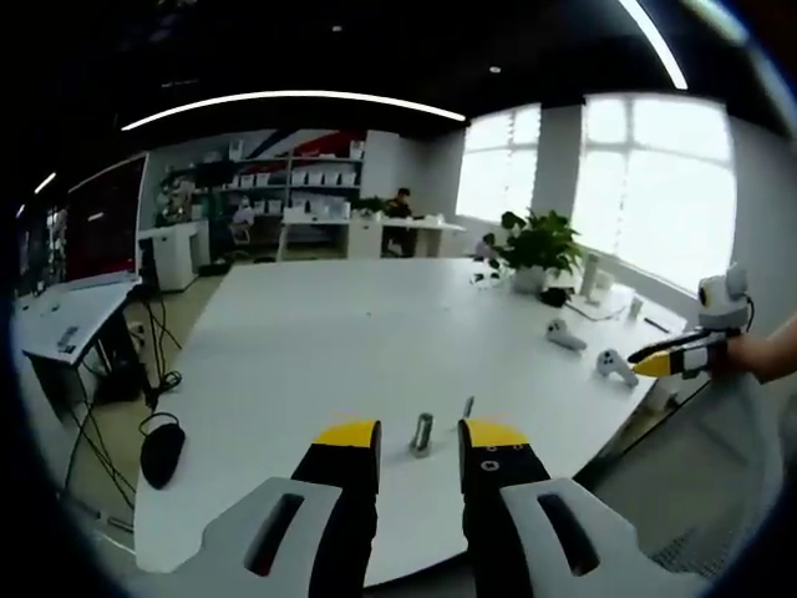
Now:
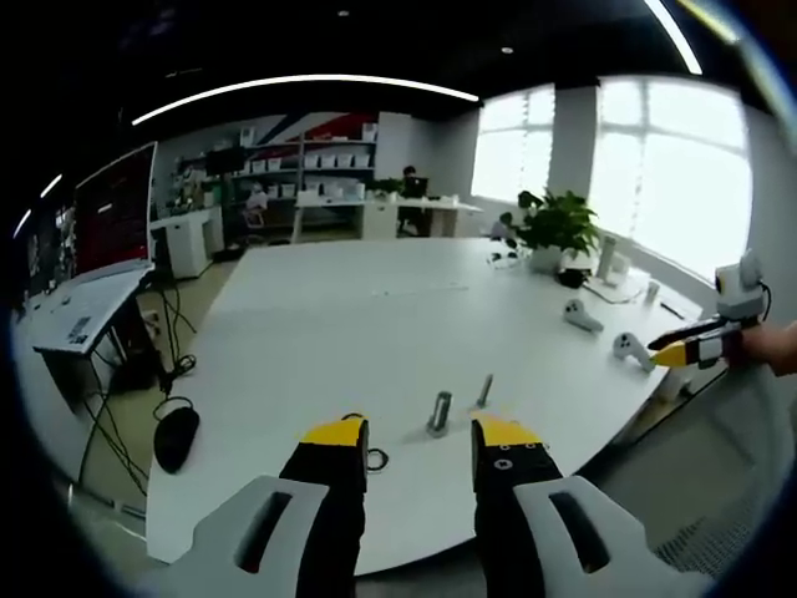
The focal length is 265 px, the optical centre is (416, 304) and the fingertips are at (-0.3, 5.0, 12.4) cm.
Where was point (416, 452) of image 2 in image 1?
[400, 472]
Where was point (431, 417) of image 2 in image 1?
[413, 438]
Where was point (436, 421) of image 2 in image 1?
[418, 442]
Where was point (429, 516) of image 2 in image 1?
[416, 531]
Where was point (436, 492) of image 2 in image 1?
[422, 509]
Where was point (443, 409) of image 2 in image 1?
[425, 430]
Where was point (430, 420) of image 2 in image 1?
[412, 440]
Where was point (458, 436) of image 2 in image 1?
[441, 455]
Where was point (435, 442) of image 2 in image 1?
[418, 462]
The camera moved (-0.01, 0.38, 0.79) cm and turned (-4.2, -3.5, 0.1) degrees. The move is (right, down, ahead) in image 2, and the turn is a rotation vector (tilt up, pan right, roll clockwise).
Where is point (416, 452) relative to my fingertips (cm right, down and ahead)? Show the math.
Match in image 1: (400, 472)
Lens distortion: too large to triangulate
Depth by eye ≈ 29.4 cm
Right of the camera ≈ 0.0 cm
Down from the camera ≈ 18.5 cm
From the fingertips = (right, down, depth) − fingertips = (0.0, 18.5, 29.4) − (-0.3, 5.0, 12.4) = (0.3, 13.5, 17.0) cm
Would closing now pinch that exact spot? no
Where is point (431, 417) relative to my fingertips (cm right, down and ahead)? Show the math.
Match in image 1: (413, 438)
Lens distortion: small
With the camera's turn undone = (413, 438) rotated by (4.2, 3.5, -0.1) degrees = (429, 415)
Disparity in x = 429 − 431 = -2 px, too small to triangulate
Depth by eye ≈ 32.9 cm
Right of the camera ≈ 2.0 cm
Down from the camera ≈ 15.0 cm
From the fingertips = (right, down, depth) − fingertips = (2.0, 15.0, 32.9) − (-0.3, 5.0, 12.4) = (2.3, 10.0, 20.5) cm
Would closing now pinch that exact spot? no
